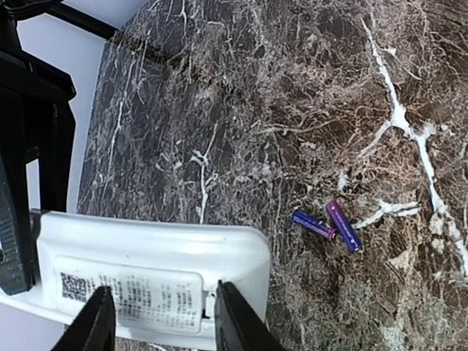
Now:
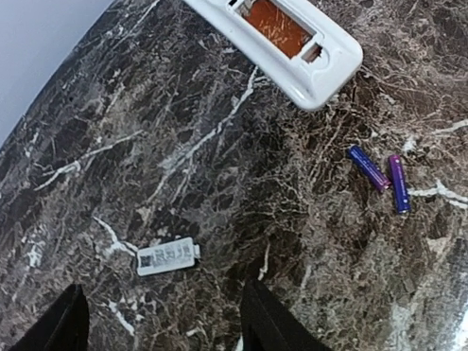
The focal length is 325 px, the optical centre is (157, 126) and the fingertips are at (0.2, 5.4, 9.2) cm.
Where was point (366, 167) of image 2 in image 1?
[309, 227]
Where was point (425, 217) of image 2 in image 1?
[381, 241]
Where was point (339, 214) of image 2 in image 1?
[307, 273]
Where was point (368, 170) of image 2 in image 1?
[312, 229]
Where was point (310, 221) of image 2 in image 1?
[288, 289]
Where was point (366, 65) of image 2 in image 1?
[281, 122]
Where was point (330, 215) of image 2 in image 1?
[300, 277]
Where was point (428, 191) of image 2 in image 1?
[375, 216]
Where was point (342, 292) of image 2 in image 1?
[335, 335]
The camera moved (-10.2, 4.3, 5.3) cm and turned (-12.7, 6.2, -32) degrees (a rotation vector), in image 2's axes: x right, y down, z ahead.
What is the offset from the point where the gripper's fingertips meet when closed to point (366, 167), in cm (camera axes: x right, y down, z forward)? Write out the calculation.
Same point in image 1: (309, 227)
Lens distortion: too large to triangulate
Depth by eye: about 20.0 cm
Right of the camera: about 15.1 cm
Down from the camera: about 3.0 cm
From the fingertips = (right, down, depth) - fingertips = (15.1, 3.0, 20.0) - (0.2, 5.4, 9.2) = (14.9, -2.4, 10.8) cm
If I closed now, would that point be between the fingertips? no
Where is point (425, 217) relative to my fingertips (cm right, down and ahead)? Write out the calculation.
Same point in image 1: (381, 241)
Lens distortion: too large to triangulate
Depth by eye: about 16.4 cm
Right of the camera: about 18.5 cm
Down from the camera: about 6.3 cm
From the fingertips = (right, down, depth) - fingertips = (18.5, 6.3, 16.4) - (0.2, 5.4, 9.2) = (18.3, 0.9, 7.2) cm
If I closed now, would that point be between the fingertips? no
